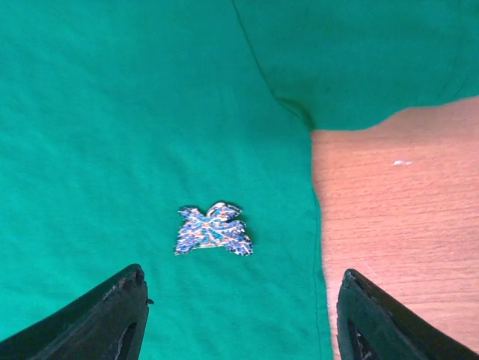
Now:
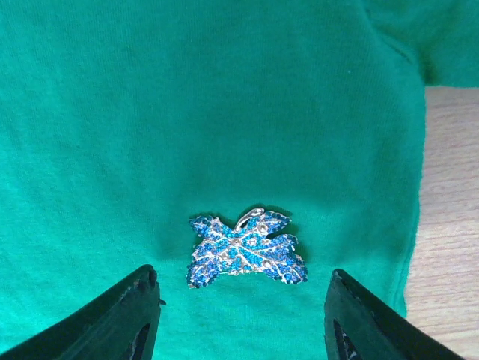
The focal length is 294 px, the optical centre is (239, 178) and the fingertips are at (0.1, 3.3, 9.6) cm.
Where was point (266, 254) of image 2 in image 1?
[225, 233]
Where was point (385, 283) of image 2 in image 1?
[304, 258]
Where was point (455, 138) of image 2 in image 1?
[341, 162]
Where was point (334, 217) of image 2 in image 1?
[268, 210]
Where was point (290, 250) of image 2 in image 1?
[241, 231]
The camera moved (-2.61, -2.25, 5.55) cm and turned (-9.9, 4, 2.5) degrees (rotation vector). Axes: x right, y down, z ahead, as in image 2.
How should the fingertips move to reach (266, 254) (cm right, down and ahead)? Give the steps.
Match in image 1: (225, 233)
Lens distortion: small
Without the rotation = (225, 233) rotated by (9.9, -4, -2.5) degrees = (206, 183)
Parallax in y = 183 - 254 = -71 px
Pixels from centre = 183 - 178 = 5 px
Depth = (focal length * move down - pixels from centre * move ahead) / parallax = (294 * (-2.25) - 5 * 5.55) / (-71) = (-661.5 - 27.75) / (-71) = -689.25 / (-71) = 9.7 cm
Right of the camera = (x - centre x) * depth / focal length = (266 - 239) * 9.7 / 294 = 0.9 cm
Down from the camera = (y - centre y) * depth / focal length = (254 - 178) * 9.7 / 294 = 2.5 cm
From the fingertips = (right, down, depth) - fingertips = (0.9, 2.5, 9.7) - (0.1, 3.3, 9.6) = (0.8, -0.8, 0.1) cm
Is that point where the fingertips would close? yes
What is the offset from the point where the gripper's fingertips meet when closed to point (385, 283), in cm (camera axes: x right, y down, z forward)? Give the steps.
Match in image 1: (304, 258)
Lens distortion: small
Without the rotation = (304, 258) rotated by (9.9, -4, -2.5) degrees = (283, 202)
Parallax in x = 283 - 385 = -102 px
Pixels from centre = 283 - 239 = 44 px
Depth = (focal length * move right - pixels from centre * move ahead) / parallax = (294 * (-2.61) - 44 * 5.55) / (-102) = (-767.34 - 244.2) / (-102) = -1011.54 / (-102) = 9.9 cm
Right of the camera = (x - centre x) * depth / focal length = (385 - 239) * 9.9 / 294 = 4.9 cm
Down from the camera = (y - centre y) * depth / focal length = (283 - 178) * 9.9 / 294 = 3.5 cm
From the fingertips = (right, down, depth) - fingertips = (4.9, 3.5, 9.9) - (0.1, 3.3, 9.6) = (4.8, 0.2, 0.3) cm
Is that point where the fingertips would close? maybe
